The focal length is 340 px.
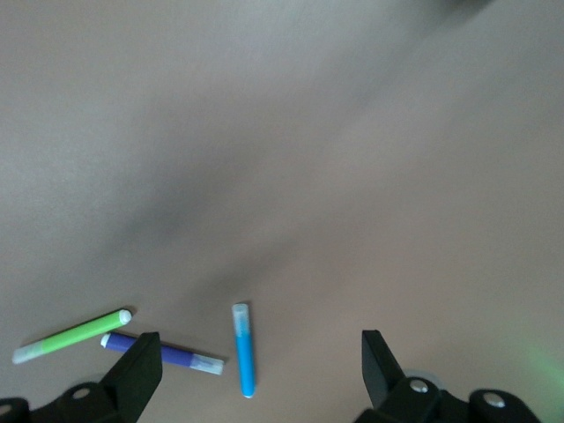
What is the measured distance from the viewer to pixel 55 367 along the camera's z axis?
14.89 inches

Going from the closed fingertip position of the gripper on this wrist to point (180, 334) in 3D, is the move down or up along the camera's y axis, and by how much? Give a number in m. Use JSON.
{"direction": "down", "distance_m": 0.074}

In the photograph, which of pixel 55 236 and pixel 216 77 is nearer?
pixel 216 77

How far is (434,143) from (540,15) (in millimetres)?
121

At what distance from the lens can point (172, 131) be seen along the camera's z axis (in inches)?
11.10

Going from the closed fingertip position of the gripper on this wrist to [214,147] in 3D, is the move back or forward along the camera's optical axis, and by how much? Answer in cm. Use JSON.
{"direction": "forward", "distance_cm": 12.7}

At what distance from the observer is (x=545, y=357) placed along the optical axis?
0.435m

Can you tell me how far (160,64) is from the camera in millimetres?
260

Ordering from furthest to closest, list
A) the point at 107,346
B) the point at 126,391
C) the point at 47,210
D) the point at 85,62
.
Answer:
the point at 107,346 → the point at 47,210 → the point at 85,62 → the point at 126,391

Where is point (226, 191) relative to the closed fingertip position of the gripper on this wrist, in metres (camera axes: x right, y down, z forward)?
(-0.041, -0.079, 0.144)

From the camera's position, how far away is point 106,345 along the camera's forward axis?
0.355m

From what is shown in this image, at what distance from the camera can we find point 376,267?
13.99 inches

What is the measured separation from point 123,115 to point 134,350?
207 millimetres

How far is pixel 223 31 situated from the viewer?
0.254m

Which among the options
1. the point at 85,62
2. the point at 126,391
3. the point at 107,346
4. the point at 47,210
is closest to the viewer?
the point at 126,391

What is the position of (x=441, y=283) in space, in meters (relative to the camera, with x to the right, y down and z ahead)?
(0.172, 0.077, 0.371)

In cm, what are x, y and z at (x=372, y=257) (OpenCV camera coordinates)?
(9.0, 4.6, 35.0)

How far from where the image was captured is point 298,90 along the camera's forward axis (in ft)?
0.907

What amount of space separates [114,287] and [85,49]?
8.55 inches

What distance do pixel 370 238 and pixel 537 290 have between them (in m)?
0.218

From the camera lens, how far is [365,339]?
0.460 ft

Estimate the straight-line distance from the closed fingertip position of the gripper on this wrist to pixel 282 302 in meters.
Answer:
0.204

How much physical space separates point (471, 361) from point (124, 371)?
0.448 metres

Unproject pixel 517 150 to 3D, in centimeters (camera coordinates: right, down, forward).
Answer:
(21.6, -5.8, 31.3)

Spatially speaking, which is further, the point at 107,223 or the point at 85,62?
the point at 107,223

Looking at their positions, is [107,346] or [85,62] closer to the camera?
[85,62]

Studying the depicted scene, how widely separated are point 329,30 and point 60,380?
1.505 feet
